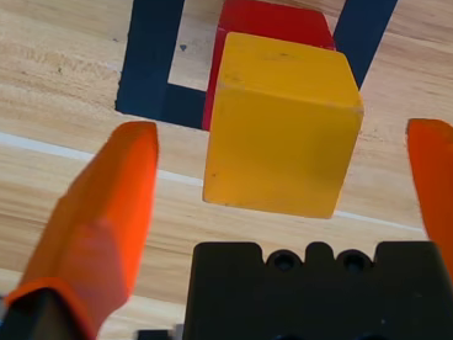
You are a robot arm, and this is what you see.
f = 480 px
Operator: Can you estimate how wide the yellow cube near (287, 111) actually is? (Unit: cm)
Robot: 3.8 cm.
